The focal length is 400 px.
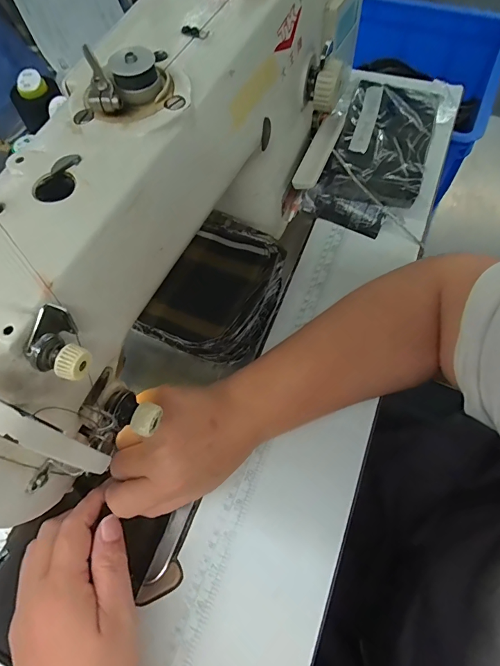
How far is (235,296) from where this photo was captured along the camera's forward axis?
1.169 feet

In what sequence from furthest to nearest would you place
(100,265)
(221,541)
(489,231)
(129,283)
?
(489,231) > (221,541) > (129,283) > (100,265)

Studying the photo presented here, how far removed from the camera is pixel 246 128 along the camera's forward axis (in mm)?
286

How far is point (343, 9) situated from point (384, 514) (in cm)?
49.6

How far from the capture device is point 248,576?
0.312 meters

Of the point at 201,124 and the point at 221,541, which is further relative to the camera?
the point at 221,541

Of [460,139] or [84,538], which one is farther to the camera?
[460,139]

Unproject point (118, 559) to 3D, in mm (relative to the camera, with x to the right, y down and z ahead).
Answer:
(-86, 149, 265)

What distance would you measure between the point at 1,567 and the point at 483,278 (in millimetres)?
422

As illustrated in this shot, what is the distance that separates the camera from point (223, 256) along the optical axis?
378mm

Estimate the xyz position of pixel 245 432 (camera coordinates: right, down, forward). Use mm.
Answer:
(-3, 76, 309)

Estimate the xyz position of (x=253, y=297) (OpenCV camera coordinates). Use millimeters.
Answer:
(3, -31, 351)

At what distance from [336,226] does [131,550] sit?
0.369 meters

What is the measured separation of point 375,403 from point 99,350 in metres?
0.237

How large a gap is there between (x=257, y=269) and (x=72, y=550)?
0.829 feet

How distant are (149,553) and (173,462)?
0.109m

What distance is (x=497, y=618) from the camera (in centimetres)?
23.9

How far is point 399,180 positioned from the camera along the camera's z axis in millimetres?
391

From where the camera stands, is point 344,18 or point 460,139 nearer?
point 344,18

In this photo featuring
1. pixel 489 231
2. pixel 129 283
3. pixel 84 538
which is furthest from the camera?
pixel 489 231

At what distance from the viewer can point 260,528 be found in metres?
0.324

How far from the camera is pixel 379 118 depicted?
1.367ft

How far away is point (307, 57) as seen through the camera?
34.0 centimetres
